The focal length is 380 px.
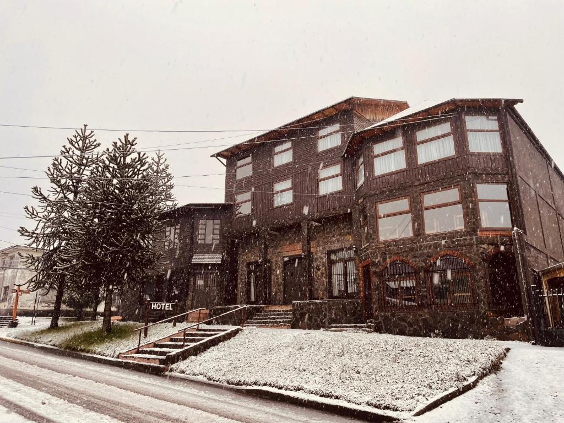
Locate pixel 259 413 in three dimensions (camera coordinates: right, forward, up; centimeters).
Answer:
(-41, 701, -376)

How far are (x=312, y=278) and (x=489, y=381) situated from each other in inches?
535

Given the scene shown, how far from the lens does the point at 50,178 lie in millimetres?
21484

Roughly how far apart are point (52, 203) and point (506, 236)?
74.3ft

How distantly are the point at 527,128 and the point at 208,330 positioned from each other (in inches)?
686

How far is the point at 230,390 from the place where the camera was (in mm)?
9109

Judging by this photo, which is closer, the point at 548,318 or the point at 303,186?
the point at 548,318

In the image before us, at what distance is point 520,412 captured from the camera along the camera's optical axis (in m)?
6.28

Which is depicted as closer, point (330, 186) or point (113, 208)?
point (113, 208)

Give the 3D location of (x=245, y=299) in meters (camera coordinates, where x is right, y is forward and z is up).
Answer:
(-2.30, 23.72, -5.56)

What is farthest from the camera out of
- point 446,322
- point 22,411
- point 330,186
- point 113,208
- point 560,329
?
point 330,186

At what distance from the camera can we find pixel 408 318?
15.1 meters

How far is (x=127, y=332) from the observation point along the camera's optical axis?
17422 mm

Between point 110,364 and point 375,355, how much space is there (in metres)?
9.30

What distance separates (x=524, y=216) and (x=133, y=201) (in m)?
17.1

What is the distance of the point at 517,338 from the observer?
12.7m

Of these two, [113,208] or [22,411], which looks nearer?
[22,411]

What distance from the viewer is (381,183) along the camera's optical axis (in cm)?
1773

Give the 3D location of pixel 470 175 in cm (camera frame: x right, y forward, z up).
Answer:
(767, 1533, 144)

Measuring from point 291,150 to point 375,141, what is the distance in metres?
6.66

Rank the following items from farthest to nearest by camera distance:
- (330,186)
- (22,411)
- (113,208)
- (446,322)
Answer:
(330,186) → (113,208) → (446,322) → (22,411)

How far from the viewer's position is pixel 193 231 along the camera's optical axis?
25688mm

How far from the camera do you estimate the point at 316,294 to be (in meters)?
20.7
